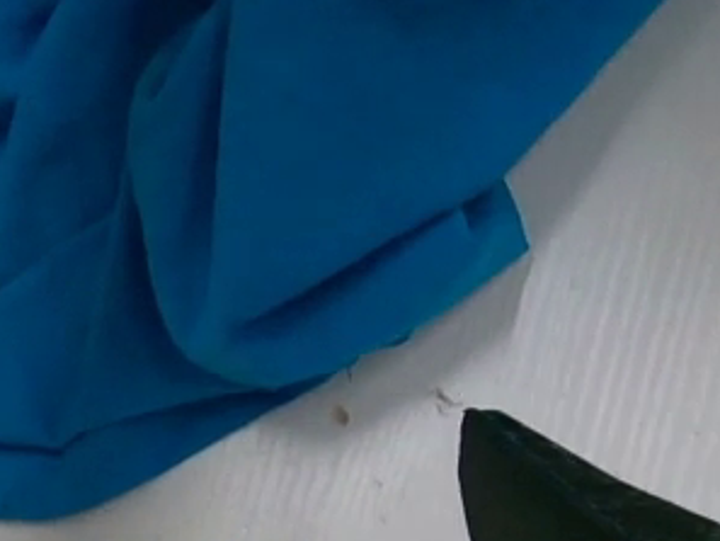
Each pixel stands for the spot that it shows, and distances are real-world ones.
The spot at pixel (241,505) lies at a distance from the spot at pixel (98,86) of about twelve centimetres.
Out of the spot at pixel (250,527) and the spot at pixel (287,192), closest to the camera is the spot at pixel (287,192).
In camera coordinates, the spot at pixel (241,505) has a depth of twenty-five centimetres.
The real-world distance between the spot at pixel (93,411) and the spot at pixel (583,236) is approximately fourteen centimetres.
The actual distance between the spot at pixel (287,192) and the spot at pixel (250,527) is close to nine centimetres.
